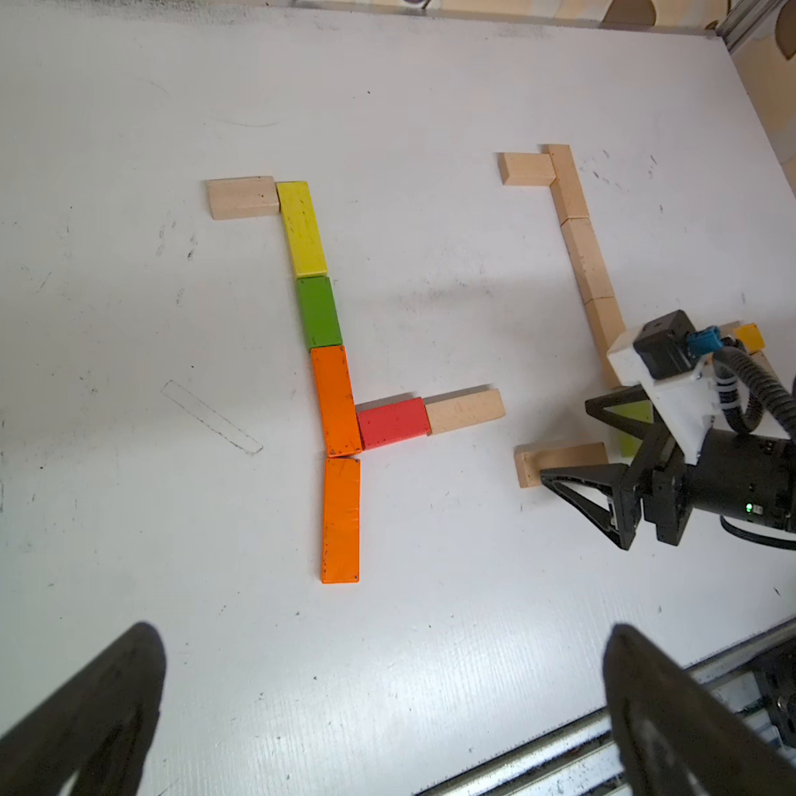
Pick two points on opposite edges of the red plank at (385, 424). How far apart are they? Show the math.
Real span: about 6.0 cm
Edge pixels: (360, 431), (427, 414)
Span in pixels = sqrt((427 - 360)^2 + (431 - 414)^2) = 69 px
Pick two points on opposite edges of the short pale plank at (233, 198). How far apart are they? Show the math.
Real span: about 6.1 cm
Edge pixels: (207, 200), (277, 195)
Span in pixels = sqrt((277 - 207)^2 + (200 - 195)^2) = 70 px
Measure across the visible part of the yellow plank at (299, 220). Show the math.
Real span: about 9.0 cm
Edge pixels: (291, 182), (312, 276)
Span in pixels = sqrt((312 - 291)^2 + (276 - 182)^2) = 96 px
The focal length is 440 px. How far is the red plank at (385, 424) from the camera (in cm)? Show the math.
Depth = focal length * real span / span in pixels = 440 * 6.0 / 69 = 38.3 cm
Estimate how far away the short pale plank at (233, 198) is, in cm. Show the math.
Depth = focal length * real span / span in pixels = 440 * 6.1 / 70 = 38.3 cm
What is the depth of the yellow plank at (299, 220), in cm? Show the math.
Depth = focal length * real span / span in pixels = 440 * 9.0 / 96 = 41.2 cm
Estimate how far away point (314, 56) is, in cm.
46.8
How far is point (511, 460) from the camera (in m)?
0.404
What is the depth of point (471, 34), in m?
0.531
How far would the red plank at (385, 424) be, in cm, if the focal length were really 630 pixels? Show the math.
Depth = focal length * real span / span in pixels = 630 * 6.0 / 69 = 54.8 cm
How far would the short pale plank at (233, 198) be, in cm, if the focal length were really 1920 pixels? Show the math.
Depth = focal length * real span / span in pixels = 1920 * 6.1 / 70 = 167.3 cm
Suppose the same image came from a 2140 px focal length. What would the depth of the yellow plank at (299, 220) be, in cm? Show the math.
Depth = focal length * real span / span in pixels = 2140 * 9.0 / 96 = 200.6 cm
